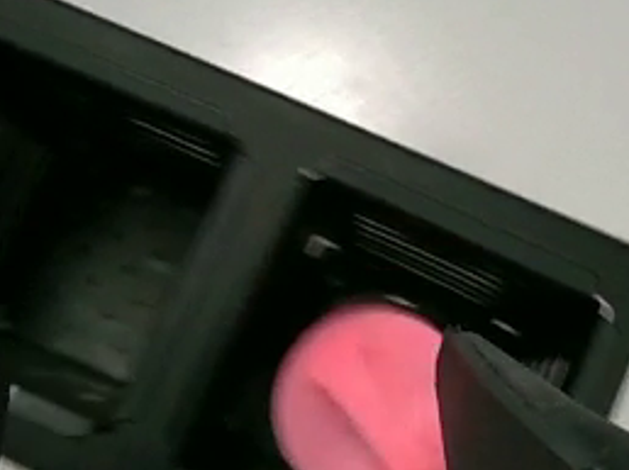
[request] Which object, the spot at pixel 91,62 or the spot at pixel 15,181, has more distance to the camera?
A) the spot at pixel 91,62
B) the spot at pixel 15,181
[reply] B
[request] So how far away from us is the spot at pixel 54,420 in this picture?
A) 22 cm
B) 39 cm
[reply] A
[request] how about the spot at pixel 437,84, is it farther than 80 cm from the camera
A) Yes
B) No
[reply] B
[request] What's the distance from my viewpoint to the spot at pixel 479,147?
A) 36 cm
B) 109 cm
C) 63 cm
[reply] A
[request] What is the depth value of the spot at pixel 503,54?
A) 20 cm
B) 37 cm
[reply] B
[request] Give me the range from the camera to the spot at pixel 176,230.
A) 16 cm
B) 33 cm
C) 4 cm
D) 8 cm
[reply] B
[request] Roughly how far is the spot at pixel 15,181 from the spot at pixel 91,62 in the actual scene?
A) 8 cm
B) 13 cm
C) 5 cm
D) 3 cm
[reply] A
